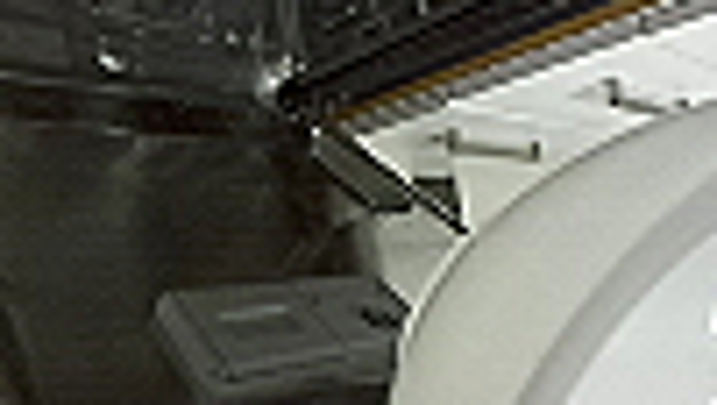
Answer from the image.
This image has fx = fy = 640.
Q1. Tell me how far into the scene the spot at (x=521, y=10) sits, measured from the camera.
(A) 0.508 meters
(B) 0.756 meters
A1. (B) 0.756 meters

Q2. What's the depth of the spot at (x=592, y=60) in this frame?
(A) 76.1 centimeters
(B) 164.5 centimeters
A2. (A) 76.1 centimeters

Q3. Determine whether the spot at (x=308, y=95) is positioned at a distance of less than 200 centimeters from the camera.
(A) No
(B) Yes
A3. (B) Yes

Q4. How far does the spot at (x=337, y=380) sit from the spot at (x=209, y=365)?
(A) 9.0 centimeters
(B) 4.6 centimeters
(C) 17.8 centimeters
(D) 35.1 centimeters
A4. (A) 9.0 centimeters

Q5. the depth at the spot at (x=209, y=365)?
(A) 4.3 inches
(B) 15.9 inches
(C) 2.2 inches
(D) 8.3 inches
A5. (B) 15.9 inches

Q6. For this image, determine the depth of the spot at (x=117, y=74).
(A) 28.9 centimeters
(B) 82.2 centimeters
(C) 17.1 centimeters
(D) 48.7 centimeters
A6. (B) 82.2 centimeters

